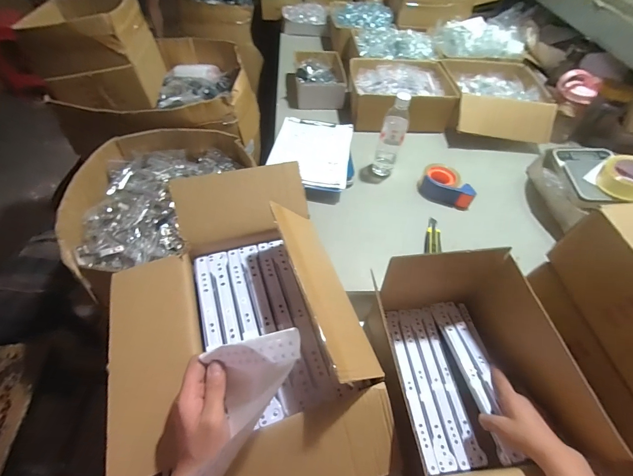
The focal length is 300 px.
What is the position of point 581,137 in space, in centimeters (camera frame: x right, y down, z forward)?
(104.7, -39.6, 120.0)

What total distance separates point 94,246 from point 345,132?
71.3 cm

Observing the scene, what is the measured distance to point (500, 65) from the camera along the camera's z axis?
1.144m

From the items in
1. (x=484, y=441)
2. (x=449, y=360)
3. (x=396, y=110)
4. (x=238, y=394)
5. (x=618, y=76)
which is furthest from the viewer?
(x=618, y=76)

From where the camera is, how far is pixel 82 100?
0.881 m

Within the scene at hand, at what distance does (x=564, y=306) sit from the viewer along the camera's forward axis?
492mm

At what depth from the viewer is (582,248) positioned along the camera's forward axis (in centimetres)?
46.7

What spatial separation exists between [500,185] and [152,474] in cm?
102.1

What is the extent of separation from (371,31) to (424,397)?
4.310 feet

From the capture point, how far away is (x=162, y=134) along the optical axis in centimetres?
85.0

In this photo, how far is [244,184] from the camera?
1.876 feet

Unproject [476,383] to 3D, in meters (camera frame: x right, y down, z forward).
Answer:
(0.306, 0.276, 0.579)

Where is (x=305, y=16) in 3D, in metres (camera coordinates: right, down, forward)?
(-0.052, -1.028, 1.415)

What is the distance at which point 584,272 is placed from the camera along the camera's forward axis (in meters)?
0.464

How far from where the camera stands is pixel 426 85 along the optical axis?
3.382ft

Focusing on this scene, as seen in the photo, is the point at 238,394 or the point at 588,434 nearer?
the point at 238,394

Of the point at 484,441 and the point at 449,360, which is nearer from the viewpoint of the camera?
the point at 484,441

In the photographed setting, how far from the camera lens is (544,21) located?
125.3cm

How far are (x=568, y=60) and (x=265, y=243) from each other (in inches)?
46.18

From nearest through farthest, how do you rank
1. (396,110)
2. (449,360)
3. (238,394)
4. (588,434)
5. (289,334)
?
(289,334)
(238,394)
(588,434)
(449,360)
(396,110)

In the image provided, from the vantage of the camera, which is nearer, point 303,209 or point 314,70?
point 303,209

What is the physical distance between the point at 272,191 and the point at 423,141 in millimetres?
640

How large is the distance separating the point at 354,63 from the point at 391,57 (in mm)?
151
